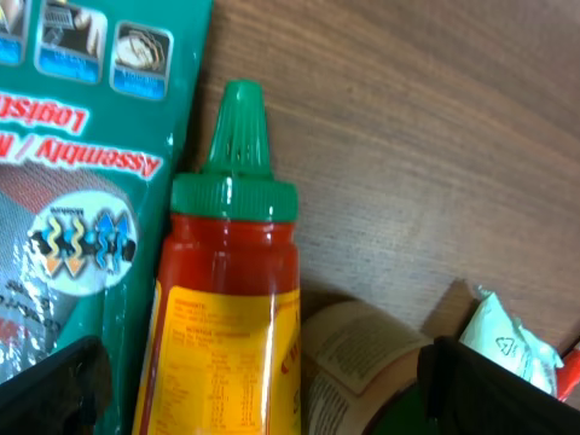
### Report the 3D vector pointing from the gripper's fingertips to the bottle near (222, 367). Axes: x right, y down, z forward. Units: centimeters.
-1.2, 0.8, 1.4

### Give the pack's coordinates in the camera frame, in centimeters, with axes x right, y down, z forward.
-5.9, -3.4, 10.0

